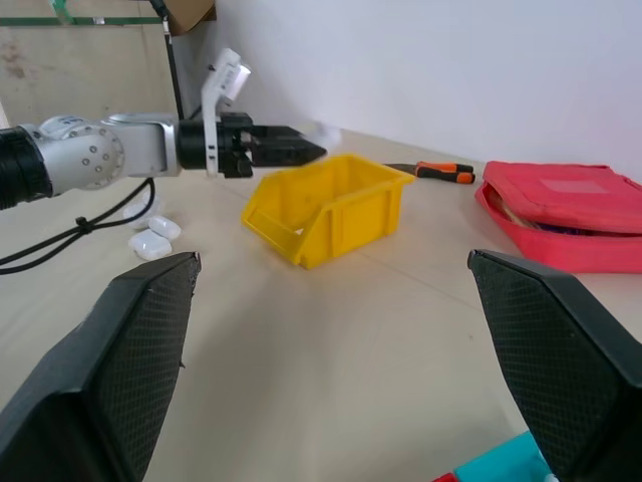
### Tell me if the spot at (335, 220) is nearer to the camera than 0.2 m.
No

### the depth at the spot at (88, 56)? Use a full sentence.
From the lens, the spot at (88, 56) is about 0.975 m away.

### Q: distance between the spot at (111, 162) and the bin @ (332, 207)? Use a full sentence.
The vector from the spot at (111, 162) to the bin @ (332, 207) has a length of 0.212 m.

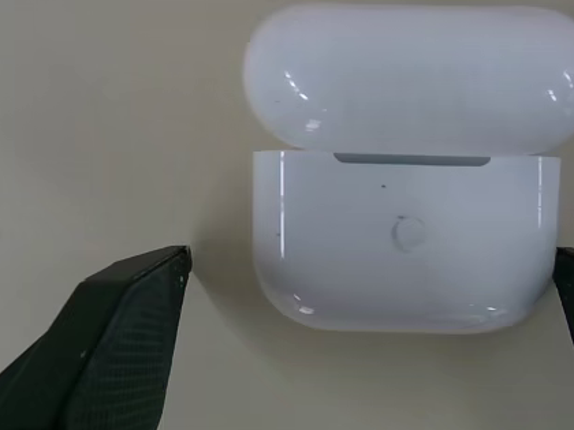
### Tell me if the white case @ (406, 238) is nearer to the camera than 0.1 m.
Yes

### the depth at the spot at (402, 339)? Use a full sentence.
From the lens, the spot at (402, 339) is about 0.092 m away.

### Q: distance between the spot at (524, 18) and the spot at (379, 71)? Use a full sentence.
The vector from the spot at (524, 18) to the spot at (379, 71) has a length of 0.021 m.

